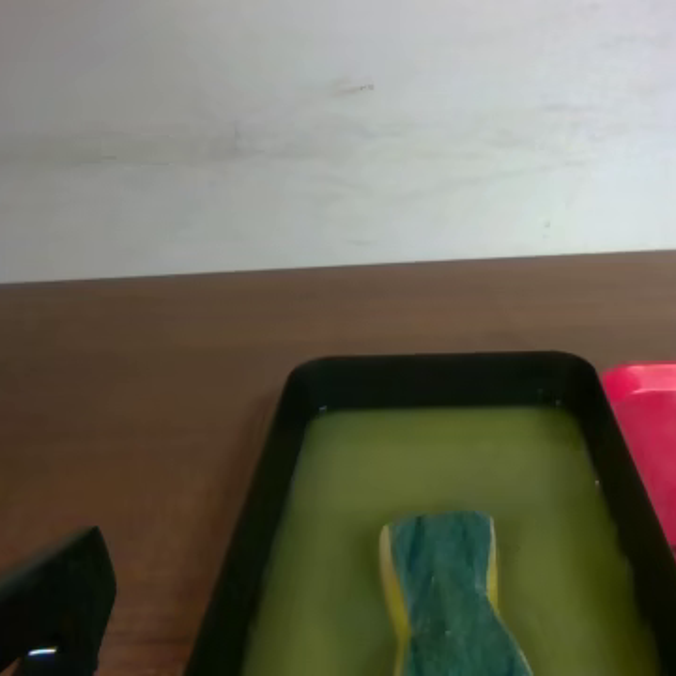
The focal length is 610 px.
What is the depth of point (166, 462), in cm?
36.2
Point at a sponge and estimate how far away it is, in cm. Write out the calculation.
Position in the image: (438, 553)
Edge pixels: (387, 606), (495, 592)
Apparent size = √((495 − 387)² + (606 − 592)²) = 109 px
True size ≈ 4.7 cm
Depth = focal length × true size / apparent size = 610 × 4.7 / 109 = 26.3 cm
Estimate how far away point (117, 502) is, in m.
0.33
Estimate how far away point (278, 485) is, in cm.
32.9
